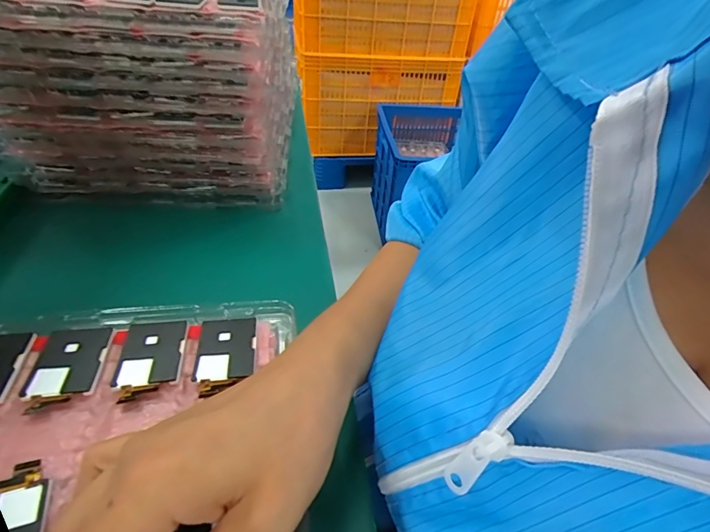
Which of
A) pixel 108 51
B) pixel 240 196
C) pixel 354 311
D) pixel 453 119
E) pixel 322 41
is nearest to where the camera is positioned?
pixel 354 311

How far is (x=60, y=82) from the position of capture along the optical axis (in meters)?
0.356

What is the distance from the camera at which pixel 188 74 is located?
36.7 centimetres

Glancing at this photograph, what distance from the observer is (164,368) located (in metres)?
0.256

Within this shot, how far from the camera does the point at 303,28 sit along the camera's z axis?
1.332m

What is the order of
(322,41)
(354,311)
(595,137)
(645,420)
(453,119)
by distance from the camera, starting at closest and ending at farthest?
(595,137) < (645,420) < (354,311) < (322,41) < (453,119)

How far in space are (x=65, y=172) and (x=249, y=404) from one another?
368 mm

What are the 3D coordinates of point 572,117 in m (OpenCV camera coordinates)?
(0.083, -0.056, 0.157)

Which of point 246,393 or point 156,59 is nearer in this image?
point 246,393

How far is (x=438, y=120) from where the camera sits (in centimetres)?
163.9

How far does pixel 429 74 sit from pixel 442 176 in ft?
4.597

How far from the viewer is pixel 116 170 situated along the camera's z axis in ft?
1.374

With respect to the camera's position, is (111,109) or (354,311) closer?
(354,311)

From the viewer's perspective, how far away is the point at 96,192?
42.8 cm

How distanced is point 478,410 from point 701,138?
10.9 centimetres

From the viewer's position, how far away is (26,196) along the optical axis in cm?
40.8

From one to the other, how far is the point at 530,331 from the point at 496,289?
28mm

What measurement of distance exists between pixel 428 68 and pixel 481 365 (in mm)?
1544

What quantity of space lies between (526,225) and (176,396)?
210 mm

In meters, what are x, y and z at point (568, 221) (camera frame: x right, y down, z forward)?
(0.083, -0.017, 0.160)

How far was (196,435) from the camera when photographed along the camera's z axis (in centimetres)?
15.5

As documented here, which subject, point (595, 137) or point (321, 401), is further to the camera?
point (321, 401)

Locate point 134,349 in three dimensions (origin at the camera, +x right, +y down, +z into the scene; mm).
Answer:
(-133, 51, 263)
